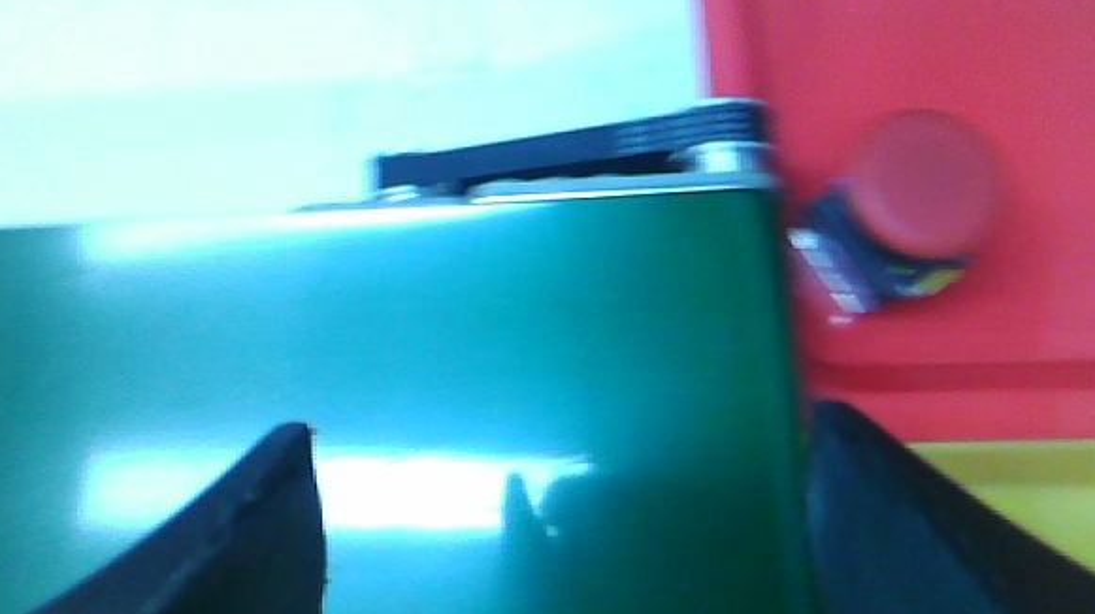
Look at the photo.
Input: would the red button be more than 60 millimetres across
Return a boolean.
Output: False
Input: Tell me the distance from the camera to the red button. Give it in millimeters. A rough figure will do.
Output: 228 millimetres.
